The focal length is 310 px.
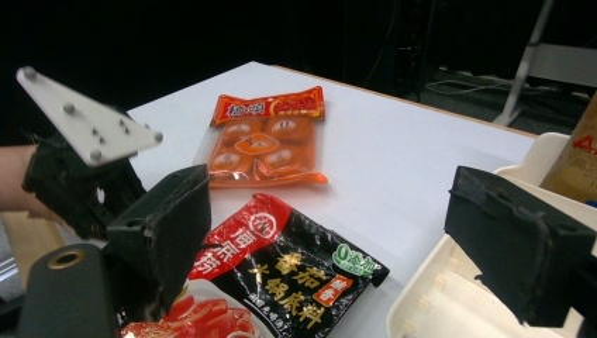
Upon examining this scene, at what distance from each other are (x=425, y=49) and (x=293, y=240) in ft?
5.174

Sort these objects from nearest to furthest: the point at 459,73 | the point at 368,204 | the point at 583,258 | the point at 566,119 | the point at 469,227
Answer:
1. the point at 583,258
2. the point at 469,227
3. the point at 368,204
4. the point at 566,119
5. the point at 459,73

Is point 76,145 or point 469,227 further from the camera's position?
point 76,145

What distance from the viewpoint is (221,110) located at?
526 millimetres

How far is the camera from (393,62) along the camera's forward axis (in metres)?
1.612

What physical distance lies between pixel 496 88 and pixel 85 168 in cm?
220.6

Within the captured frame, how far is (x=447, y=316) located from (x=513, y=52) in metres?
2.127

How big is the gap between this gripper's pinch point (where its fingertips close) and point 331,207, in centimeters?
23.2

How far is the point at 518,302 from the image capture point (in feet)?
0.226

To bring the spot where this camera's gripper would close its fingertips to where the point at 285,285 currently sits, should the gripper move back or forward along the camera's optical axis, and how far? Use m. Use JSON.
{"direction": "forward", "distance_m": 0.141}

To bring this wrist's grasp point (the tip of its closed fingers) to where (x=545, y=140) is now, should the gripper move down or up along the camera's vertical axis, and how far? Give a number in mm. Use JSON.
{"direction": "up", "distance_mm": 31}

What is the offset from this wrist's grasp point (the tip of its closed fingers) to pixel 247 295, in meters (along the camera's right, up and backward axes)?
(-0.050, -0.095, -0.134)

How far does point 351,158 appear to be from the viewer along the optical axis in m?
0.408

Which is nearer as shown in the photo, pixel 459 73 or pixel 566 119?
pixel 566 119

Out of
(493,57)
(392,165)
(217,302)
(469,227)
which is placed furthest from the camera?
(493,57)

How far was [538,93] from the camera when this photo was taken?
176.5 centimetres

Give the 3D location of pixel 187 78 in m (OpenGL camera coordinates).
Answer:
(-0.479, 0.395, -1.331)

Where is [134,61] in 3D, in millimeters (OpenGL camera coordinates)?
(-608, 400, -1133)

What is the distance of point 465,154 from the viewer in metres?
0.395

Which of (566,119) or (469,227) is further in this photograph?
(566,119)

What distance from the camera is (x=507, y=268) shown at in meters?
0.072

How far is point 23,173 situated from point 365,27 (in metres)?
1.520

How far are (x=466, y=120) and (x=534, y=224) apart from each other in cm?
45.8

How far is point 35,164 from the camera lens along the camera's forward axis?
8.84 inches

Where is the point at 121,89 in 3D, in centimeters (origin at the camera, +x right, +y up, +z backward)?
(-65.1, 29.3, -112.7)

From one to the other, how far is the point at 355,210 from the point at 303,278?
10.8 centimetres

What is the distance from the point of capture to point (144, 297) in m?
0.065
